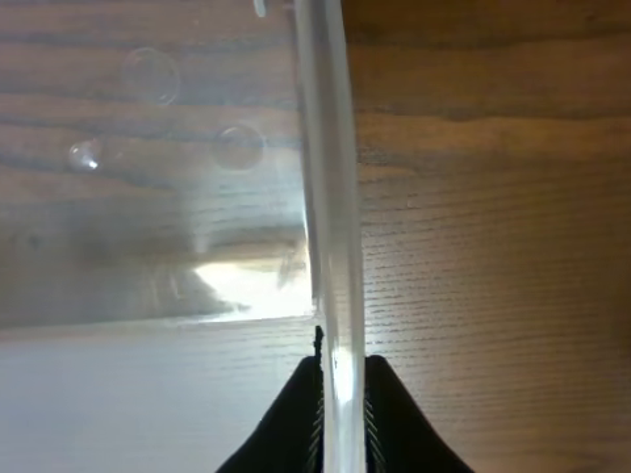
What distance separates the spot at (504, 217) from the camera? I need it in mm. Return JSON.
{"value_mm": 178}
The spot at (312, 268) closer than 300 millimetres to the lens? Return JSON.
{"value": true}
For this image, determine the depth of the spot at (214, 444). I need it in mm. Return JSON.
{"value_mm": 233}
